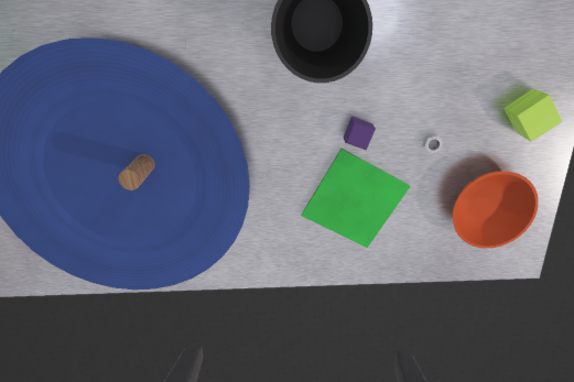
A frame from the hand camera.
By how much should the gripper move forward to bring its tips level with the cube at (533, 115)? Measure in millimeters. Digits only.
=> 329
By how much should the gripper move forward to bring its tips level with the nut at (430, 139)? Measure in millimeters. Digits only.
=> 349
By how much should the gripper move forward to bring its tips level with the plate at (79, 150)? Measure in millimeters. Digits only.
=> 342
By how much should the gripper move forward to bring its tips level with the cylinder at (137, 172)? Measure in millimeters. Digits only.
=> 301
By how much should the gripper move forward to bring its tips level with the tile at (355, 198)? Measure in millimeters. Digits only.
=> 350
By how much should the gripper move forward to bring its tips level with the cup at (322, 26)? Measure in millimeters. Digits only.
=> 349
